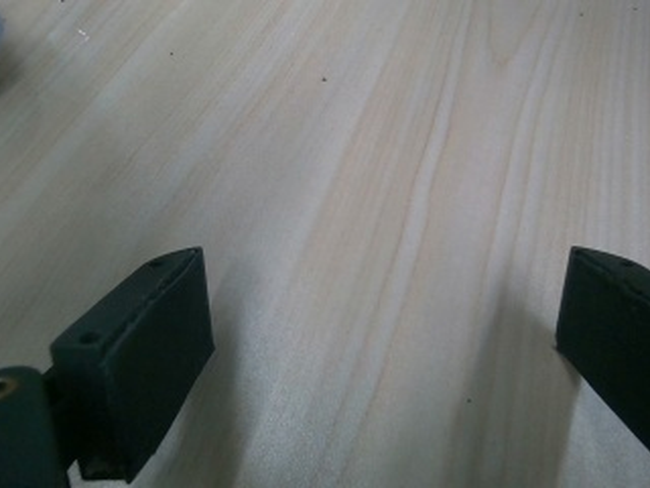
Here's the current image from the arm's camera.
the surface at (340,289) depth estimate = 4 in
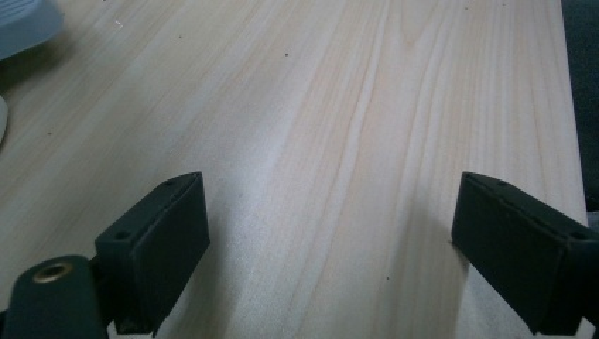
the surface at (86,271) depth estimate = 2 in
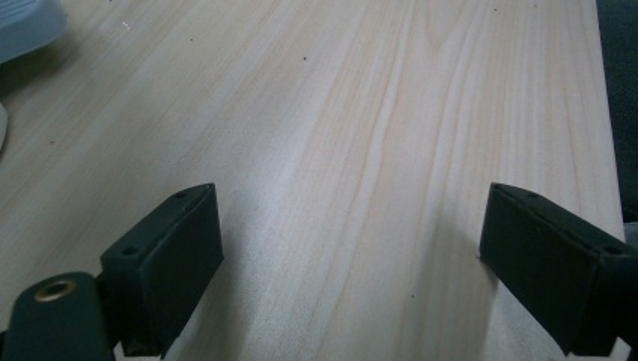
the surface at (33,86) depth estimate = 5 in
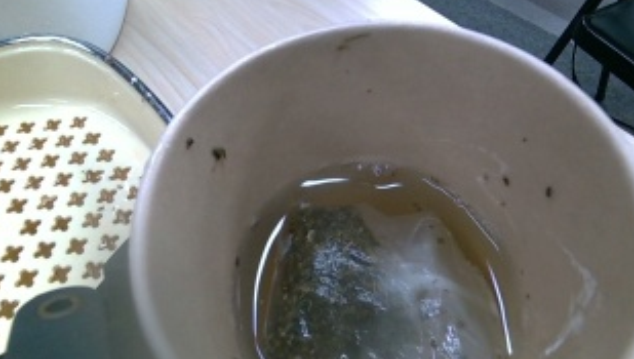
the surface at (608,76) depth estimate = 48 in
